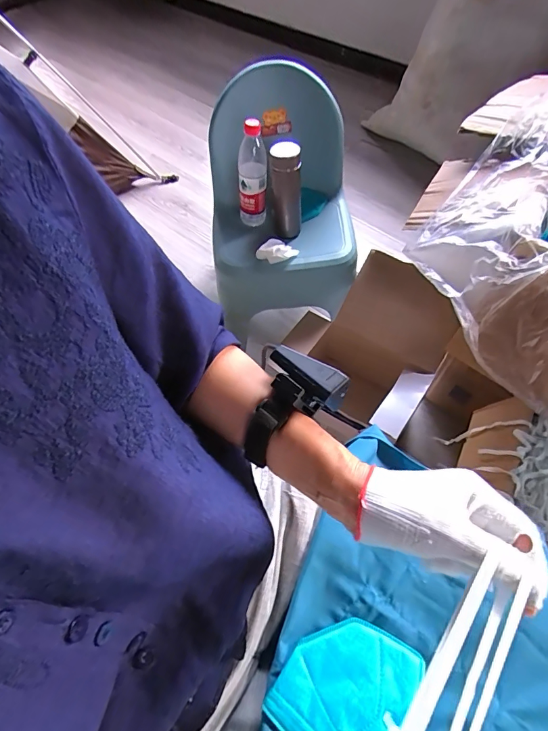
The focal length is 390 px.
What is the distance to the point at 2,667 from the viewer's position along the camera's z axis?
0.185 meters

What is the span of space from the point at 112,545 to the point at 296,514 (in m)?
0.230

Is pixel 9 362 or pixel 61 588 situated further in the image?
pixel 61 588

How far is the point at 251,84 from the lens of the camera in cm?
81.4

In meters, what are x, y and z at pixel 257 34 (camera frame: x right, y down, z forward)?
(-0.076, -1.507, 1.800)

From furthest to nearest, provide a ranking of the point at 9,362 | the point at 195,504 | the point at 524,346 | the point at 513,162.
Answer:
the point at 513,162 > the point at 524,346 > the point at 195,504 > the point at 9,362

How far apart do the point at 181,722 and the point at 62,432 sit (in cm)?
25.2

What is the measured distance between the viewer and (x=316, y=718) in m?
0.325

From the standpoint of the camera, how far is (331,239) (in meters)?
0.877

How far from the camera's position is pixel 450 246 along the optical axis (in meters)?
0.607

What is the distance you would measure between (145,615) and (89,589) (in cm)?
8.1

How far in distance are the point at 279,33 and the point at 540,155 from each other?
5.219 feet

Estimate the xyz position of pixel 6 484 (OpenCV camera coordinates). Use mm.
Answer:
(-114, 51, 169)

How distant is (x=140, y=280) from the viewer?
0.241m

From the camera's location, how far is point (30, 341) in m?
0.171

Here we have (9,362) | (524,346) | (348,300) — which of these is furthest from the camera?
(348,300)

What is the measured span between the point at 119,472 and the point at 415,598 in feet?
1.069

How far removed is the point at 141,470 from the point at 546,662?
1.354ft

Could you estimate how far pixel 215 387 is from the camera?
347 mm

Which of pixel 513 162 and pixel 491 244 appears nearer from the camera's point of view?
pixel 491 244

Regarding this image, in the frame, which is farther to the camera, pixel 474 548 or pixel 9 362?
pixel 474 548

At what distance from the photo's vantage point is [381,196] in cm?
134.6

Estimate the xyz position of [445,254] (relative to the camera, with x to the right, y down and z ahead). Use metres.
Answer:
(0.269, -0.175, 0.620)
